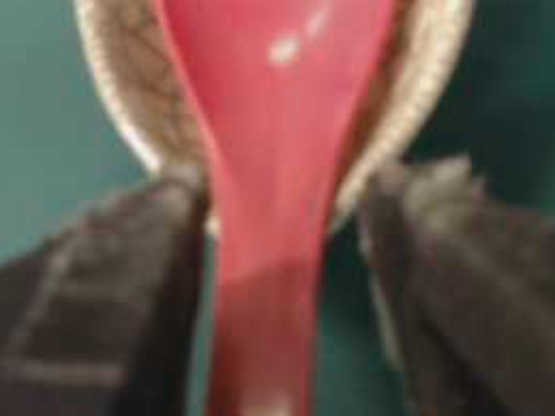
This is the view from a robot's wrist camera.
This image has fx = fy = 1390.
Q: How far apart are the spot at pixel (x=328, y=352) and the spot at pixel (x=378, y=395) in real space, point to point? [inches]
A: Roughly 0.4 in.
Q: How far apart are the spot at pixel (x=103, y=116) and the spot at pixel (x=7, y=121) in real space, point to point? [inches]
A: Roughly 0.7 in.
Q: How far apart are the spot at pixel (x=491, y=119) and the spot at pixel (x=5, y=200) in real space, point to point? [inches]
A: Roughly 3.2 in.
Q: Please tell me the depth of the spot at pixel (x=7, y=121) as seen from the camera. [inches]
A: That's 9.2 in.
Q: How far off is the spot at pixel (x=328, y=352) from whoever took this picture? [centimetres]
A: About 21.2 cm from the camera.
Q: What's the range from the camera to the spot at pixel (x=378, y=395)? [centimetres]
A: Maybe 20.8 cm.
